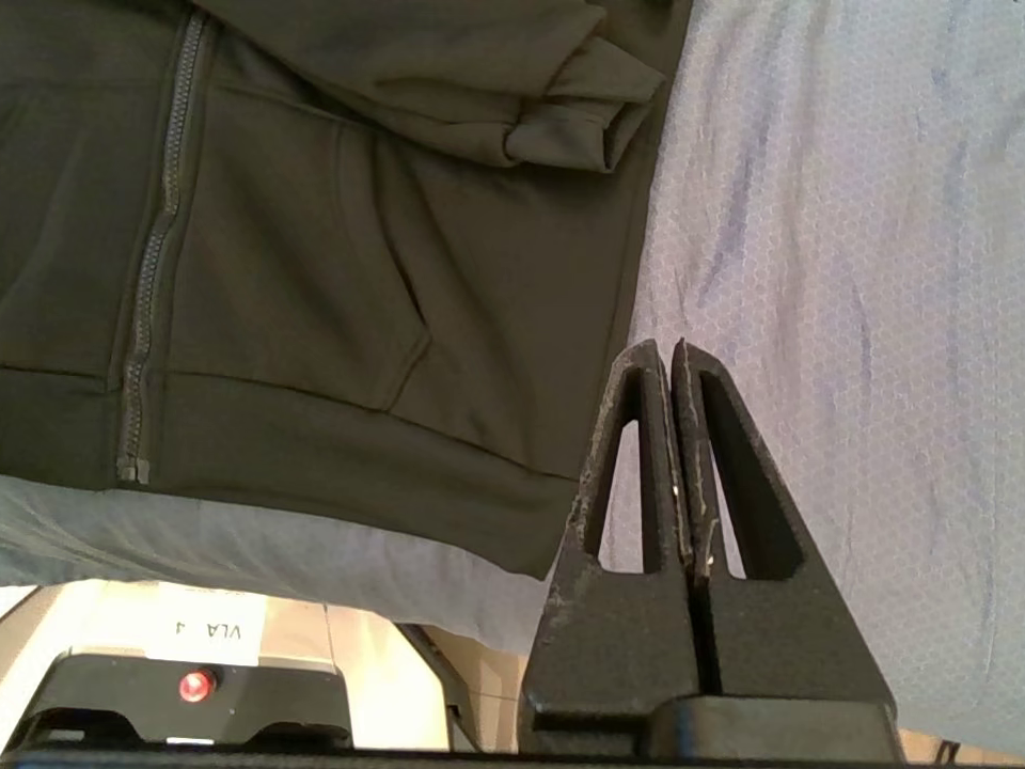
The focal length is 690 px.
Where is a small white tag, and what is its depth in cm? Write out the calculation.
Position in the image: (211, 621)
Edges: (153, 620), (262, 633)
Apparent span = sqrt((262 - 153)**2 + (633 - 620)**2) = 110 px
Real span ~ 11.4 cm
Distance from the camera = focal length * real span / apparent span = 690 * 11.4 / 110 = 71.5 cm
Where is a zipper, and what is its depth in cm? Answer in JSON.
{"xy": [130, 463], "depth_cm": 32.3}
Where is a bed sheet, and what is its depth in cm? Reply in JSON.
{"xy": [966, 238], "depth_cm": 37.1}
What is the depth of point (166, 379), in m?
0.327
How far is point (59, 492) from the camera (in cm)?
33.8
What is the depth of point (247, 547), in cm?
34.6
